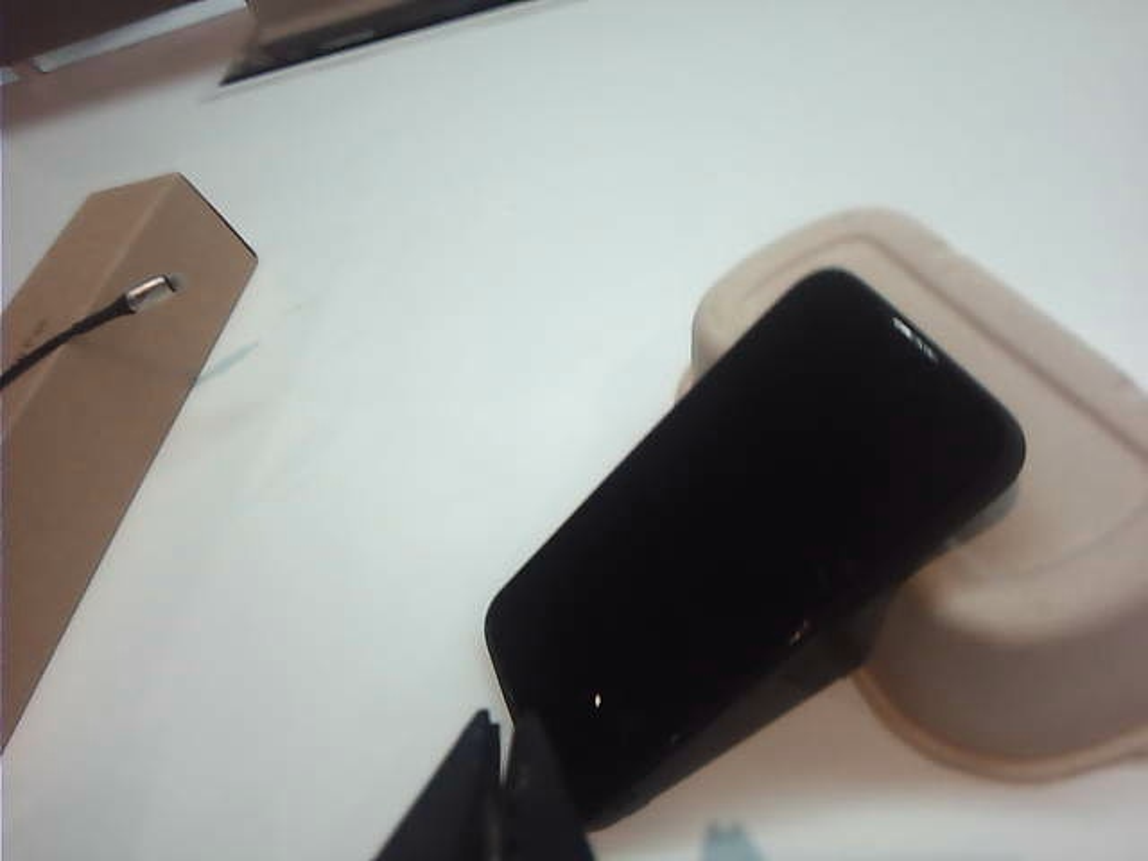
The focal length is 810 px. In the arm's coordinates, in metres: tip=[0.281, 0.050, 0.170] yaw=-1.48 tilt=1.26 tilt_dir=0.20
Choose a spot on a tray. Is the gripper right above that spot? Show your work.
Tray: pixel (1059, 594)
Spot straight below the gripper: below the picture
Gap right in the picture ≈ 0.086 m
Gap up in the picture ≈ 0.057 m
Picture right, in the arm's axes = (cos(yaw), sin(yaw)) = (cos(-1.48), sin(-1.48)) = (0.091, -0.996)
Picture up, in the arm's axes = (-sin(yaw), cos(yaw)) = (0.996, 0.091)
Move = gap right × picture right + gap up × picture up = 0.086 × (0.091, -0.996) + 0.057 × (0.996, 0.091) = (0.065, -0.080) m
Goal = tip + move = (0.281, 0.050) + (0.065, -0.080) = (0.346, -0.030) m
Distance to move = √(0.065² + (-0.080)²) = 0.103 m
Lined up (within 0.02 m)? 0.103 ≥ 0.02, so no
